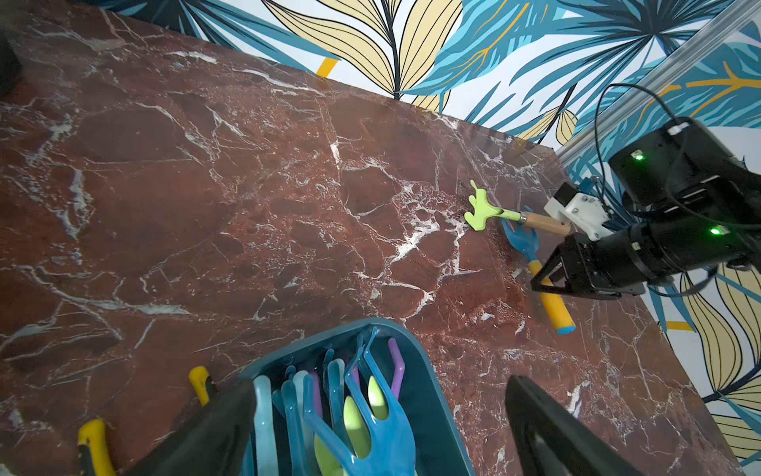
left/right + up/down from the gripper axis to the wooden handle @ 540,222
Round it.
right 10 in, then down 3 in
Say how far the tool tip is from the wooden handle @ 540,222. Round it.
16 in
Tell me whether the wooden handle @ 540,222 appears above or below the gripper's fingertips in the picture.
above
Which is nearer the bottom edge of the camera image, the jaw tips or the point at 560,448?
the point at 560,448
